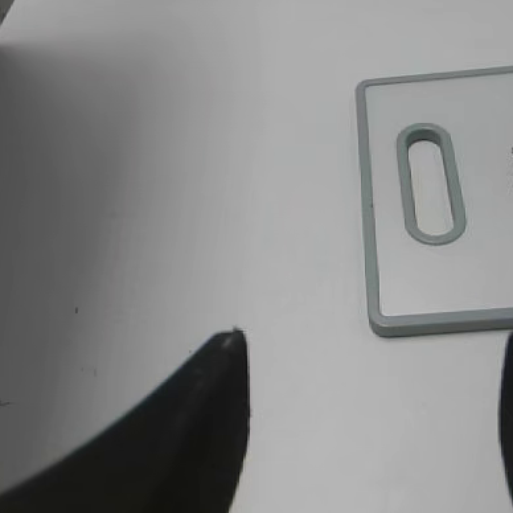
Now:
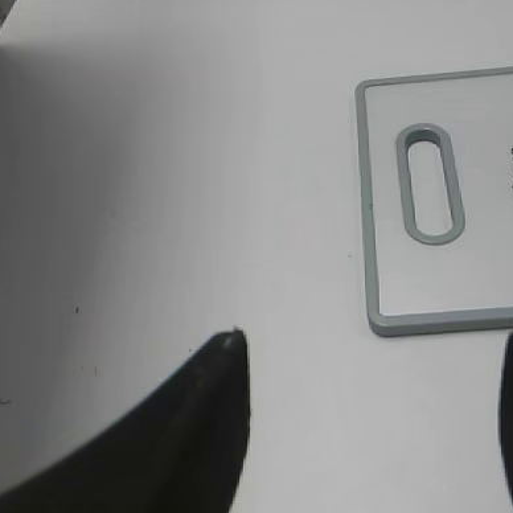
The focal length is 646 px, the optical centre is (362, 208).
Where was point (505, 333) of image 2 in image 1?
[506, 334]
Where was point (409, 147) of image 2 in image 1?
[409, 146]
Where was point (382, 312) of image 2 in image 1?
[383, 312]
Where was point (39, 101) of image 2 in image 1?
[37, 100]
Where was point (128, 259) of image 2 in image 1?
[128, 260]
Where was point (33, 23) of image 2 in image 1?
[32, 22]
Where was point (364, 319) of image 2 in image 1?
[364, 319]
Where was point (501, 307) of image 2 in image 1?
[502, 307]
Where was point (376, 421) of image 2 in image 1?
[376, 422]
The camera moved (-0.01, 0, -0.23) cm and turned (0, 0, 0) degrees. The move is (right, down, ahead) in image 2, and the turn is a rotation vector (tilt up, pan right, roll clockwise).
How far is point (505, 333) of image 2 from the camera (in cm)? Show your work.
Same point in image 1: (506, 334)
Lens distortion: small
Without the rotation = (506, 334) rotated by (0, 0, 0) degrees = (506, 334)
Shift in x = 506 − 505 = 1 px, too small to triangulate
Estimated depth ≈ 37.8 cm
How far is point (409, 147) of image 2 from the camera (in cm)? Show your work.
Same point in image 1: (409, 146)
Lens distortion: small
Without the rotation = (409, 146) rotated by (0, 0, 0) degrees = (409, 146)
Shift in y = 146 − 147 = -1 px, too small to triangulate
Estimated depth ≈ 47.6 cm
